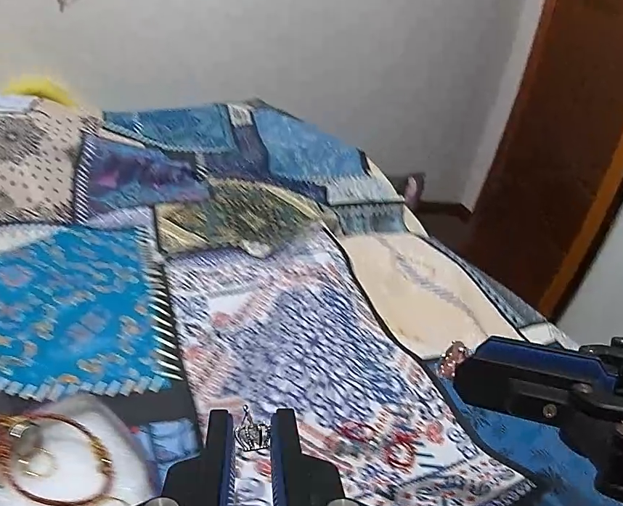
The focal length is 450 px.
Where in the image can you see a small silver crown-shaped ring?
[254, 438]

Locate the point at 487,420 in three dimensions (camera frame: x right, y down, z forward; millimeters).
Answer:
(121, 107, 268)

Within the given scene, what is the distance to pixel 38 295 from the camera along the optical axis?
1.013ft

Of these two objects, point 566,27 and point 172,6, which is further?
point 566,27

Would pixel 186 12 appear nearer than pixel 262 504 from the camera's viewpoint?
No

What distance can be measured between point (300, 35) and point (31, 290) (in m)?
1.481

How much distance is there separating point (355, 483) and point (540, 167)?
207.9 centimetres

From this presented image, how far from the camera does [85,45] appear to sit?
1.190 meters

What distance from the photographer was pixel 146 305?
33.0 centimetres

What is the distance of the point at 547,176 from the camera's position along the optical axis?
1865 millimetres

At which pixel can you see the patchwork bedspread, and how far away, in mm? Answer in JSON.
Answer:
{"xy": [51, 309], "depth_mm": 300}

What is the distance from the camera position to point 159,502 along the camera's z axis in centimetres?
7.2

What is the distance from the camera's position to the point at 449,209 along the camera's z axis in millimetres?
2415

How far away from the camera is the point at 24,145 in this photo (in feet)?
1.727

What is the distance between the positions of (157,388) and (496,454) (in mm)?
225

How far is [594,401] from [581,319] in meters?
1.355

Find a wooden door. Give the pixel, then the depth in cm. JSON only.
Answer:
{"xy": [595, 62], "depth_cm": 155.5}

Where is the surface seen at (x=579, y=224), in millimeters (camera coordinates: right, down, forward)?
(1155, -157, 1676)

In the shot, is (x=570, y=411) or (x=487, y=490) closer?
(x=570, y=411)

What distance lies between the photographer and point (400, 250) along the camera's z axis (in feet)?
1.668

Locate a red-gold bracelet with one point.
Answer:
(58,469)
